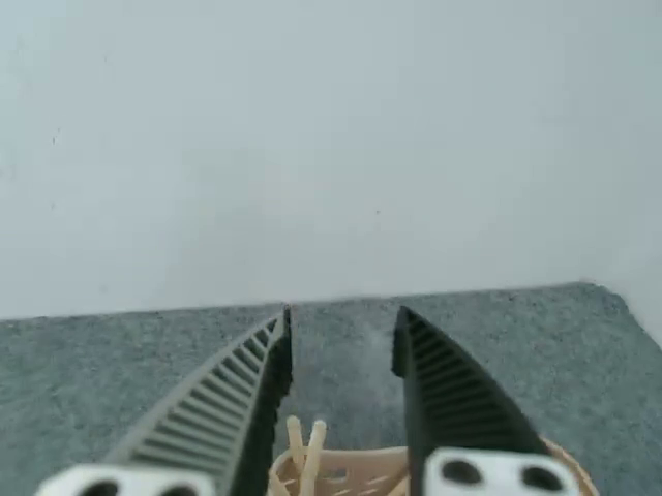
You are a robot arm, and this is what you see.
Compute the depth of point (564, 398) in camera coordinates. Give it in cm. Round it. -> 51 cm
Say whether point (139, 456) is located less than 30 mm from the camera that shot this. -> no
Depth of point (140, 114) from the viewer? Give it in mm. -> 317 mm
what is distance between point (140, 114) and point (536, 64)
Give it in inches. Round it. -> 13 in
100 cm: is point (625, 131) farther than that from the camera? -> no
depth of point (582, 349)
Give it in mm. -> 576 mm
